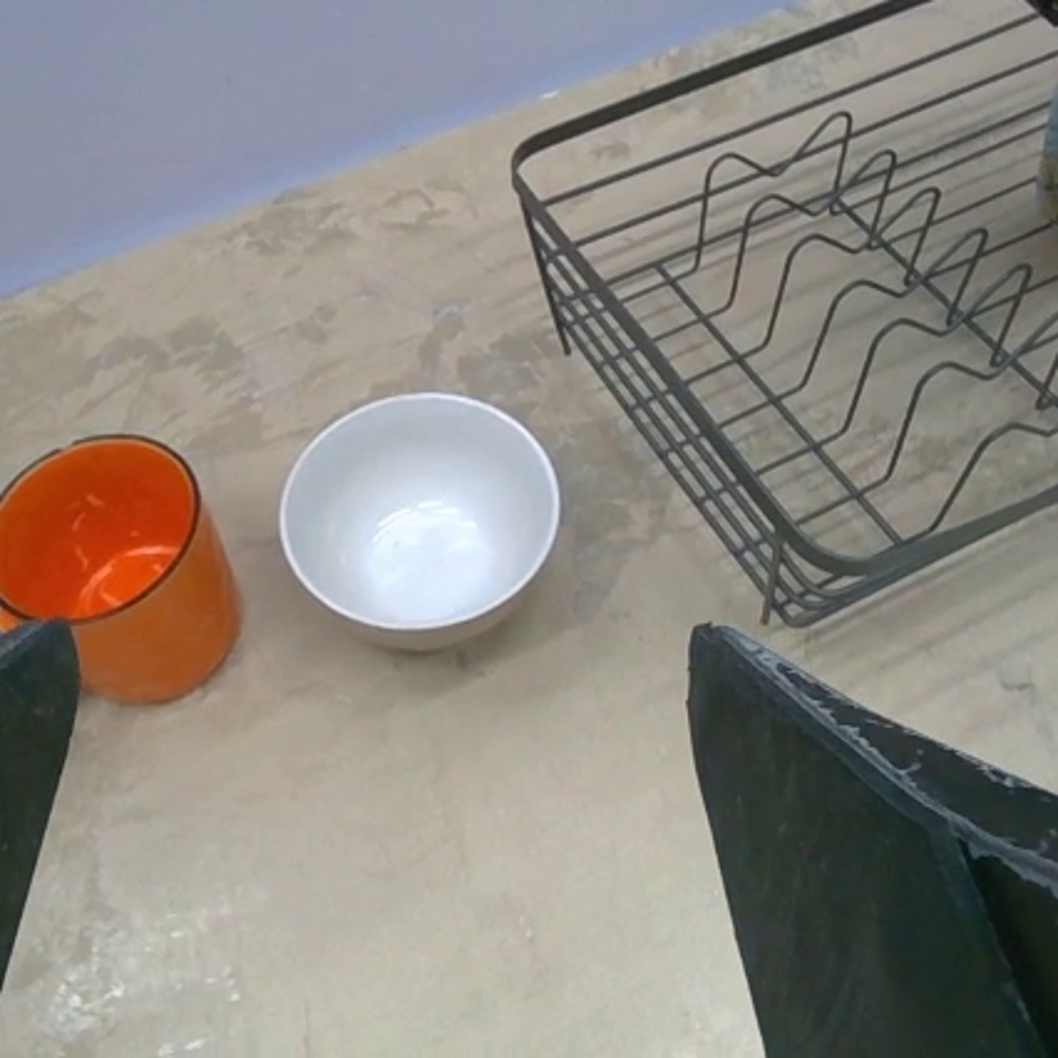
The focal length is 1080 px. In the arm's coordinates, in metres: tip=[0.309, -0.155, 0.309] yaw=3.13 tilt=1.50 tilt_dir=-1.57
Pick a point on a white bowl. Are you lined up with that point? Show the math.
White bowl: at (420, 510)
Going straight down, the gripper lands at: (490, 1038)
Error right in the picture ≈ -0.024 m
Error up in the picture ≈ 0.214 m
Picture right, in the arm's axes = (cos(yaw), sin(yaw)) = (cos(3.13), sin(3.13)) = (-1.000, 0.012)
Picture up, in the arm's axes = (-sin(yaw), cos(yaw)) = (-0.012, -1.000)
Move = error right × picture right + error up × picture up = -0.024 × (-1.000, 0.012) + 0.214 × (-0.012, -1.000) = (0.021, -0.214) m
New position = tip + move = (0.309, -0.155) + (0.021, -0.214) = (0.330, -0.369) m
Length of the move = √(0.021² + (-0.214)²) = 0.215 m
Lined up (within 0.02 m)? 0.215 ≥ 0.02, so no
